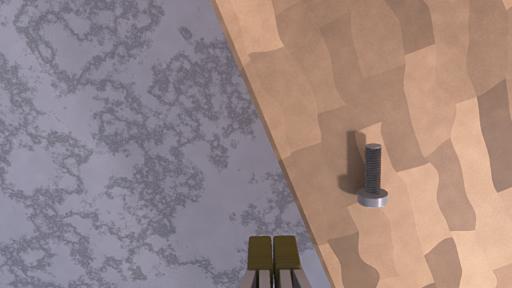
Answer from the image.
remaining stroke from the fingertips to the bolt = 11 millimetres
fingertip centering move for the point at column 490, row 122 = right 84 millimetres, up 43 millimetres
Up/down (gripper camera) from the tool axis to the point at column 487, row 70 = up
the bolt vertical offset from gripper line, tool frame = up 23 millimetres
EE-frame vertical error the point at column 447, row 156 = up 29 millimetres
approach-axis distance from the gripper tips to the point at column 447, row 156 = 19 millimetres
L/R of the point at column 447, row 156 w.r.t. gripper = right
